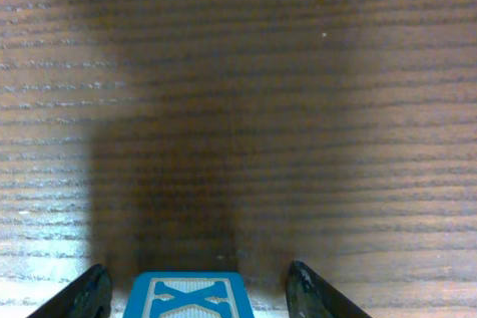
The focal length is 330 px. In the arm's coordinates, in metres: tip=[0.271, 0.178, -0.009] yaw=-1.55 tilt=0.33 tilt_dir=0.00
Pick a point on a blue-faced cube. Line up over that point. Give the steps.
Blue-faced cube: pixel (187, 317)
Where the gripper would land: (191, 291)
Error right in the image ≈ -0.001 m
Error up in the image ≈ 0.004 m
Image right, in the arm's axes = (cos(yaw), sin(yaw)) = (cos(-1.55), sin(-1.55)) = (0.021, -1.000)
Image up, in the arm's axes = (-sin(yaw), cos(yaw)) = (1.000, 0.021)
Move = error right × image right + error up × image up = -0.001 × (0.021, -1.000) + 0.004 × (1.000, 0.021) = (0.004, 0.001) m
Target = tip + move = (0.271, 0.178) + (0.004, 0.001) = (0.275, 0.179) m
Distance to move = √(0.004² + 0.001²) = 0.004 m
Lined up already (within 0.02 m)? 0.004 < 0.02, so yes
